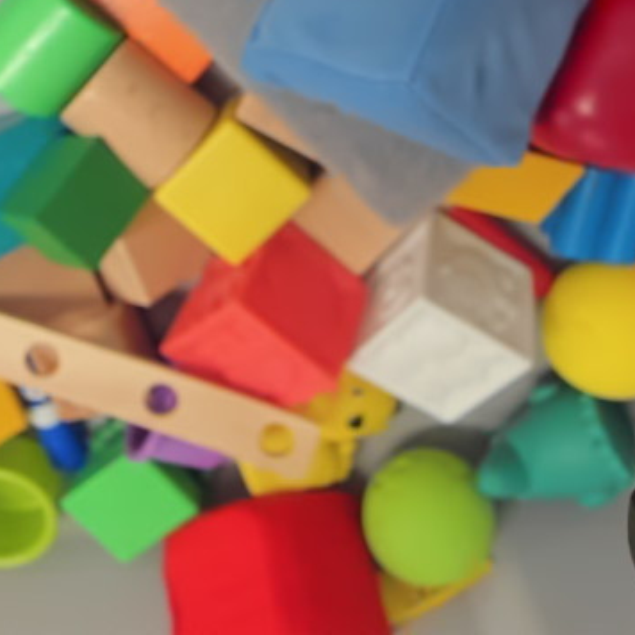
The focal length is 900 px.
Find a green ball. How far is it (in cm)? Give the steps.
Pixel: (427, 512)
Endpoints: (372, 550), (476, 492)
Span in the image = √((476 − 372)² + (550 − 492)²) = 119 px
Actual span ≈ 5.5 cm
Distance from the camera = focal length × actual span ÷ span in the image = 900 × 5.5 ÷ 119 = 41.6 cm
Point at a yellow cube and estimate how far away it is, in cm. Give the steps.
Pixel: (234, 184)
Endpoints: (195, 236), (271, 146)
Span in the image = √((271 − 195)² + (236 − 146)²) = 118 px
Actual span ≈ 4.7 cm
Distance from the camera = focal length × actual span ÷ span in the image = 900 × 4.7 ÷ 118 = 35.8 cm
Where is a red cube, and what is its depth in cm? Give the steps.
Pixel: (266, 316)
Endpoints: (234, 388), (315, 243)
Span in the image = √((315 − 234)² + (388 − 243)²) = 166 px
Actual span ≈ 6.8 cm
Distance from the camera = focal length × actual span ÷ span in the image = 900 × 6.8 ÷ 166 = 36.9 cm
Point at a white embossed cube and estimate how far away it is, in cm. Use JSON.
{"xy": [445, 316], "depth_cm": 34.7}
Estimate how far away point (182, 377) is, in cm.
36.1
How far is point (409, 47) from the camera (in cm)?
24.6
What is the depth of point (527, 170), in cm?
35.3
